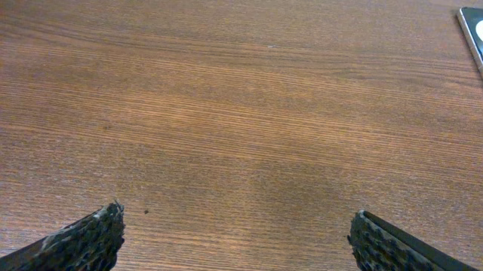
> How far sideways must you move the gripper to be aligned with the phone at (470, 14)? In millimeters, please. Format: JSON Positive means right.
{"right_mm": 279}
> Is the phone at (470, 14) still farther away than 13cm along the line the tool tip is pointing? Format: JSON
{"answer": true}
